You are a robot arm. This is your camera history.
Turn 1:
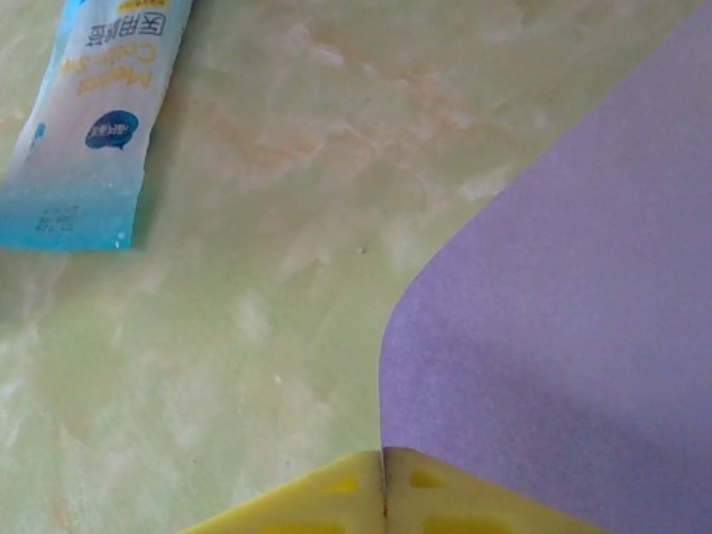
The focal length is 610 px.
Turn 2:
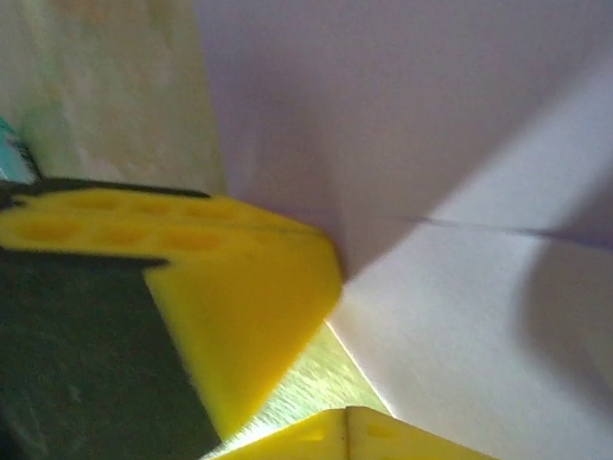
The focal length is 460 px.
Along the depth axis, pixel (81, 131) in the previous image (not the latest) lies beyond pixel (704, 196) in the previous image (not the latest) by 10 cm.
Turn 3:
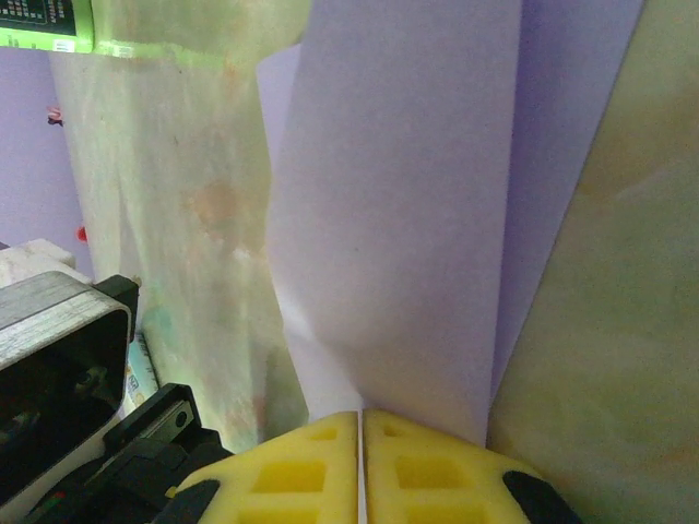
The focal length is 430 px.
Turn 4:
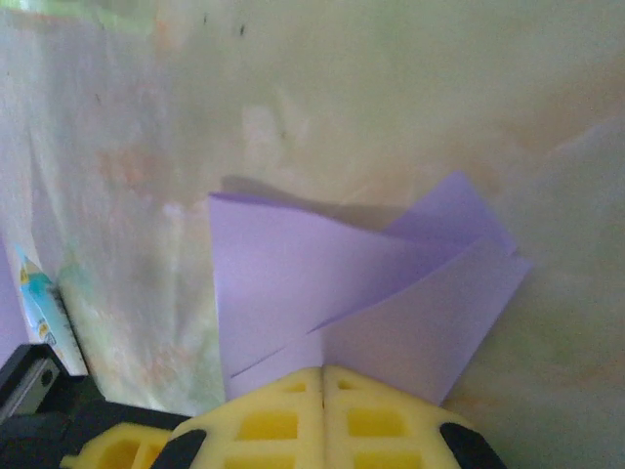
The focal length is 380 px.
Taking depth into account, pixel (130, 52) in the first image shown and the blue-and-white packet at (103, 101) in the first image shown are 2 cm apart.
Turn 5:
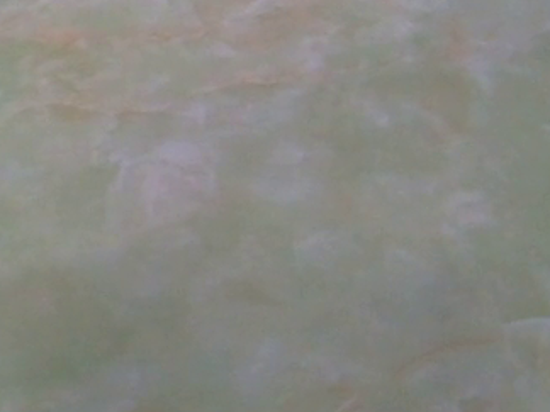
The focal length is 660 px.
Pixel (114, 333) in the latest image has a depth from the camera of 18 cm.
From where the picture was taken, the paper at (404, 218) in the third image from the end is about 7 cm away.
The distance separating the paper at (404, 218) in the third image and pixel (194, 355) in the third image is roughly 19 cm.
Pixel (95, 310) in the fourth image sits 24 cm from the camera.
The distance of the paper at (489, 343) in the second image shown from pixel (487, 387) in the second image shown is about 1 cm.
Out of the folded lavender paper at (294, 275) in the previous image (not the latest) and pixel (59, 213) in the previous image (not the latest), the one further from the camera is pixel (59, 213) in the previous image (not the latest).
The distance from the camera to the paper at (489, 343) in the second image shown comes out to 8 cm.
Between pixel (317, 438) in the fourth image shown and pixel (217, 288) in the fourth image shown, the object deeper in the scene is pixel (217, 288) in the fourth image shown.
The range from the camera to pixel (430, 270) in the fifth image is 19 cm.
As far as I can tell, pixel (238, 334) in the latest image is 18 cm from the camera.
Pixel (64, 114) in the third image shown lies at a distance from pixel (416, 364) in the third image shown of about 60 cm.
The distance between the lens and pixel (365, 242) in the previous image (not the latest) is 8 cm.
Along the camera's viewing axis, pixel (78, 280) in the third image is 12 cm out.
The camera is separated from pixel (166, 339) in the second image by 7 cm.
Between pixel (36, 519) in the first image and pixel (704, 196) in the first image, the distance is 21 cm.
